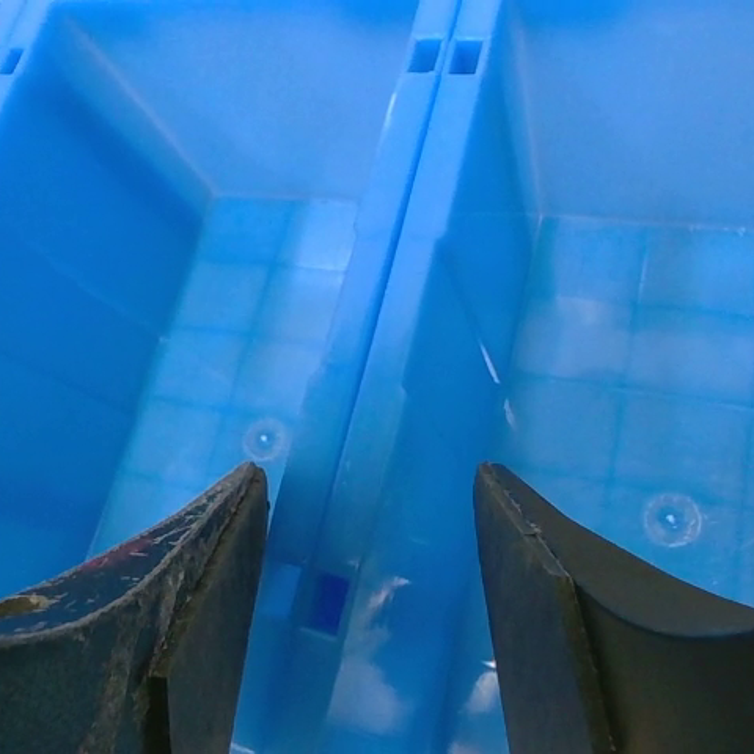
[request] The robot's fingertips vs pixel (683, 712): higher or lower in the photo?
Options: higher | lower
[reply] higher
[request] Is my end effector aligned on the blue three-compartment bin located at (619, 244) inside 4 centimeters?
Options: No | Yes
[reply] No
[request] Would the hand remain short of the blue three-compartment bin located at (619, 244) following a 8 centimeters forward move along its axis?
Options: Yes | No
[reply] Yes
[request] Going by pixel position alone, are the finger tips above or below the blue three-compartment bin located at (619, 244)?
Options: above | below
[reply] below
